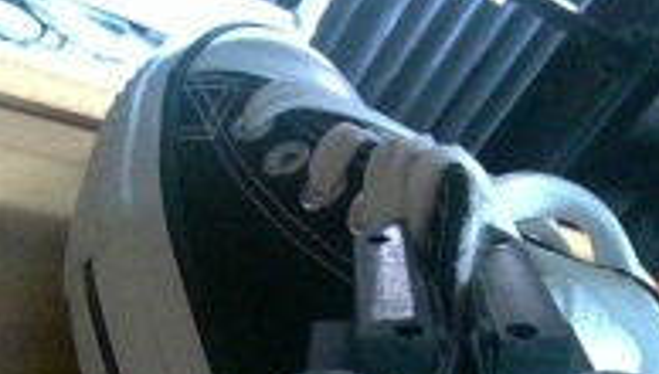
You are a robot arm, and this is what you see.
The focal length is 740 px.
Operator: Find the depth of the shoe near (x=222, y=209). Answer in centimeters. Tell me briefly.
Robot: Depth: 14.0 centimetres.
Operator: the depth at the point at (x=232, y=260) in centimeters? Tell me briefly.
Robot: Roughly 12.8 centimetres.
Operator: Based on this photo, what's the distance between the point at (x=473, y=270) and the shoe near (x=222, y=209) in centimeters? Tell me briefly.
Robot: ~5.9 centimetres
Operator: Which of the point at (x=613, y=171) and the point at (x=473, y=270) is at the front, depth-wise? Tell me briefly.
Robot: Closer: the point at (x=473, y=270)
Operator: Compare the point at (x=477, y=314) with the point at (x=310, y=243): which one is closer to the camera? Tell me briefly.
Robot: The point at (x=477, y=314) is nearer the lens.
Operator: what is distance of the point at (x=28, y=249) to the camera
Answer in centimeters. Tell me briefly.
Robot: 17.7 centimetres or so.
